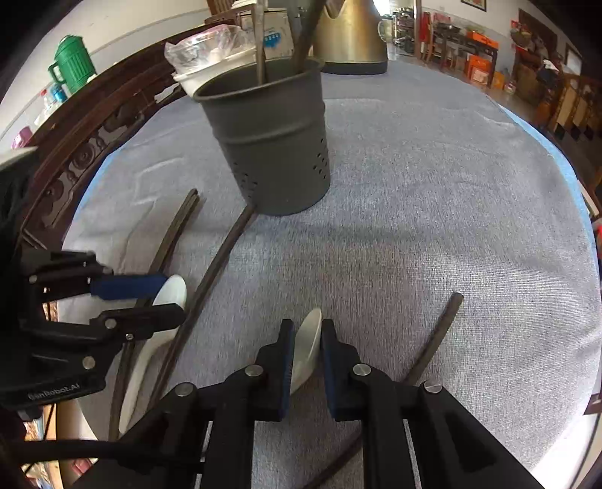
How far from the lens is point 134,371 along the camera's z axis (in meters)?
0.123

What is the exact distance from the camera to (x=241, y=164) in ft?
0.416

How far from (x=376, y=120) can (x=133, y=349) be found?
329 mm

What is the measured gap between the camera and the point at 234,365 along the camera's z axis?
0.399 feet

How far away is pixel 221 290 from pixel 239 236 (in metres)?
0.042

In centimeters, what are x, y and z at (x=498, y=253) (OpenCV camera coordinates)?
(14.4, -0.9, 12.8)

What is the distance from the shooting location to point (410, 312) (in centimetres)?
12.3

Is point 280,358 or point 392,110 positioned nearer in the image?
point 280,358

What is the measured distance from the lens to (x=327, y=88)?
11.28 inches

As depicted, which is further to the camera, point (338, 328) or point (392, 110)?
point (392, 110)

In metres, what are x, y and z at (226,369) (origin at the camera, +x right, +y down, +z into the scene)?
(-0.046, 0.062, 0.121)

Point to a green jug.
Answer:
[71, 63]

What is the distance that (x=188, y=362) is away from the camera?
0.125 meters

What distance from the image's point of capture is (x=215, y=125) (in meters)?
0.105

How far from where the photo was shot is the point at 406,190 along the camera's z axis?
16.5 centimetres

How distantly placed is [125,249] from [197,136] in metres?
0.186

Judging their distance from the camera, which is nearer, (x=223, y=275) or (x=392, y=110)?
(x=223, y=275)

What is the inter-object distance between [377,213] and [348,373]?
11.6cm
